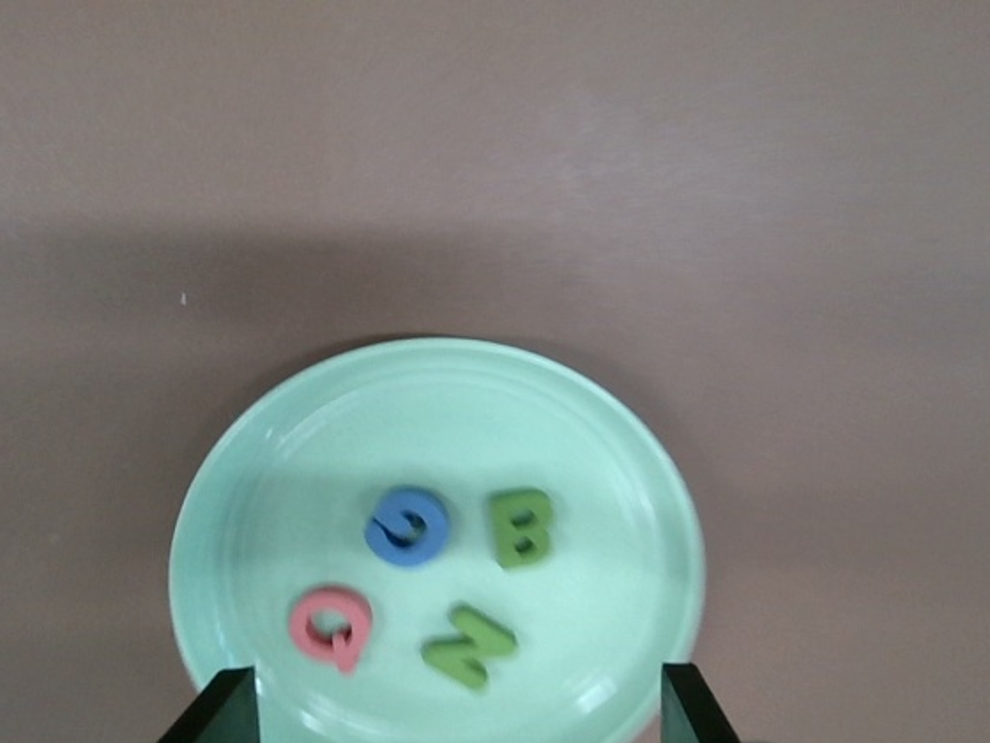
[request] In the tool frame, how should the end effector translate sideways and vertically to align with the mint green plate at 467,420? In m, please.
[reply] left: 0.002 and up: 0.052
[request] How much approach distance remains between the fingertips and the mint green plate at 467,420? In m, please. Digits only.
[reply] 0.097
